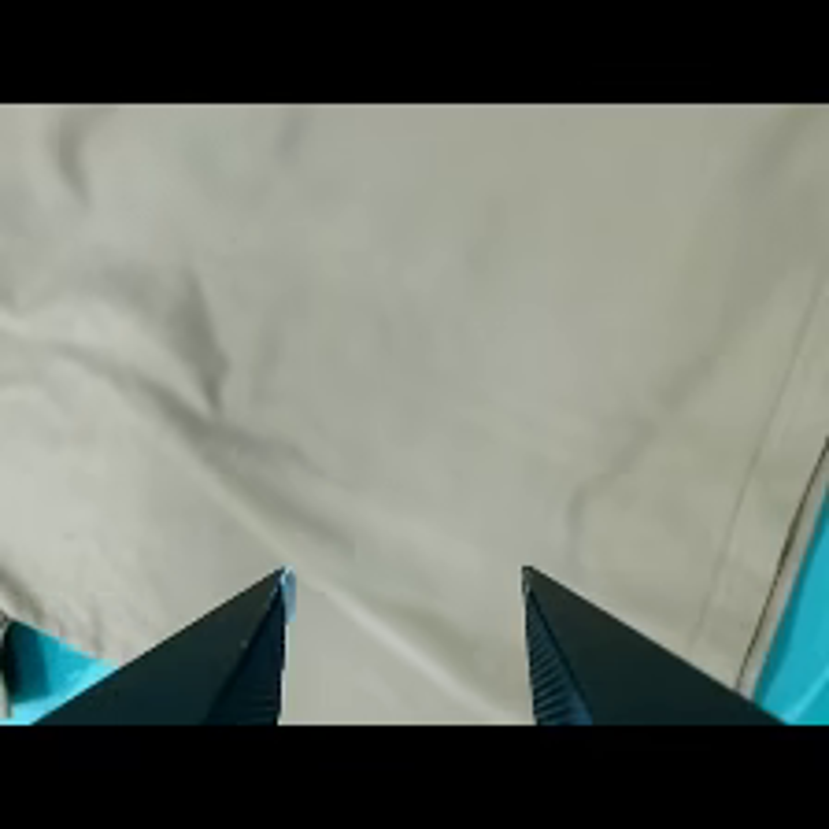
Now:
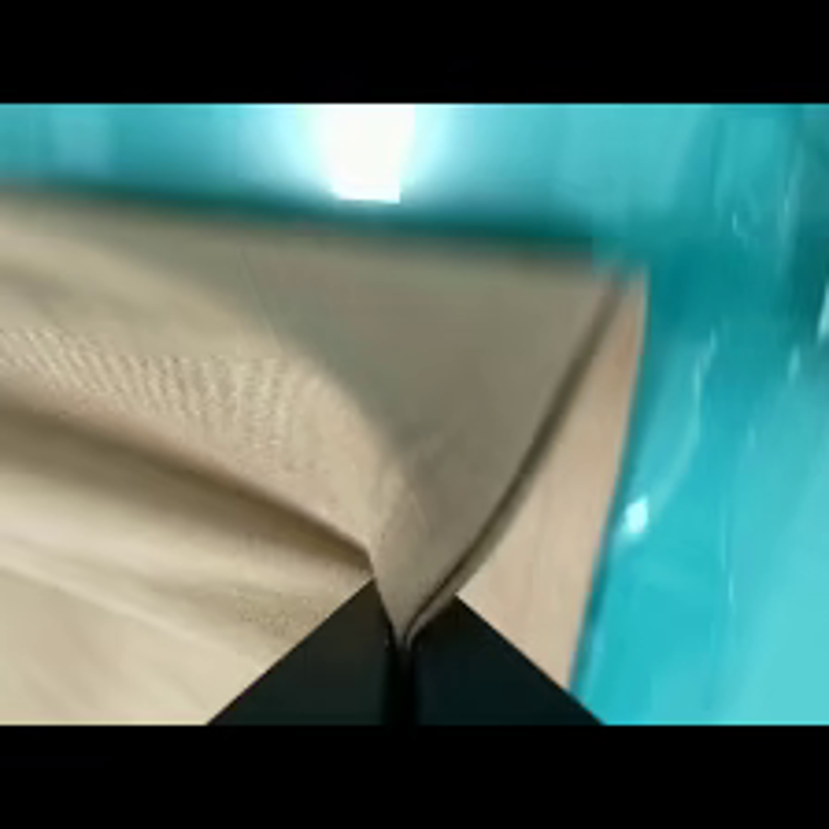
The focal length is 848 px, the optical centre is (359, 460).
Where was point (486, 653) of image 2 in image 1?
on the gripper
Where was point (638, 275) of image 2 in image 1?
out of view
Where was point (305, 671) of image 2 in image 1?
on the gripper
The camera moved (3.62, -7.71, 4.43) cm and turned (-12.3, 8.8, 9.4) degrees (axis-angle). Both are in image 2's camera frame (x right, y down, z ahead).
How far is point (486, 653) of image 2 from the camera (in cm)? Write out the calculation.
Same point in image 1: it moves with the camera, so can't triangulate
Estimated depth ≈ 12.6 cm
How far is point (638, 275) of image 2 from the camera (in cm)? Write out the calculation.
Same point in image 1: out of view, so can't triangulate
Estimated depth ≈ 20.6 cm
